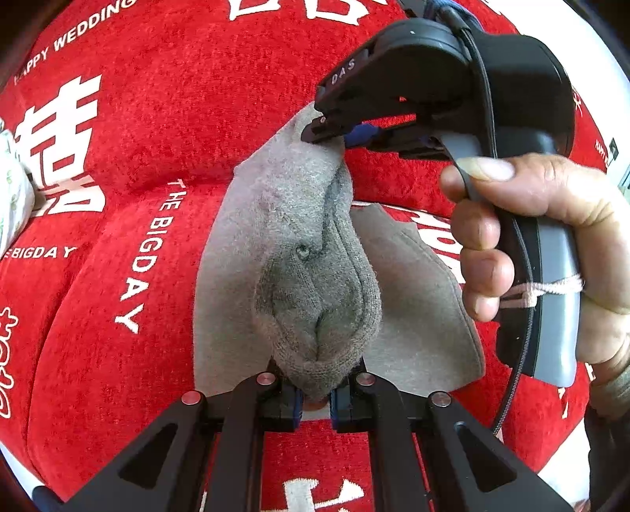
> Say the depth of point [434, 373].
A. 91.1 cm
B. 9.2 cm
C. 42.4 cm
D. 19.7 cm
D
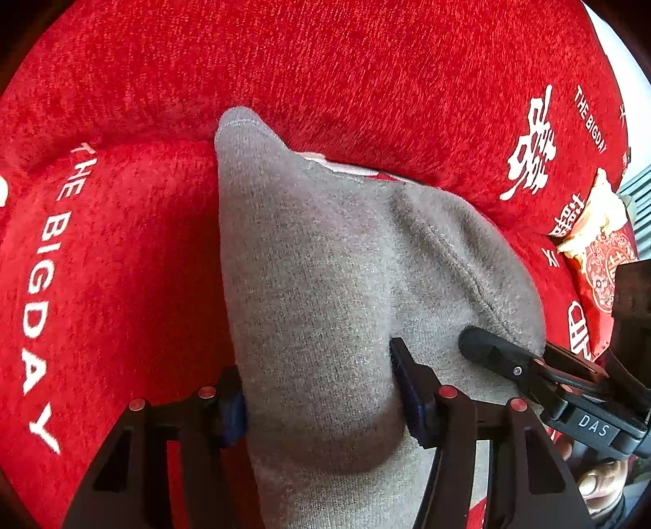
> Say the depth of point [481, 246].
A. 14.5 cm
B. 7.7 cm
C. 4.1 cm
A
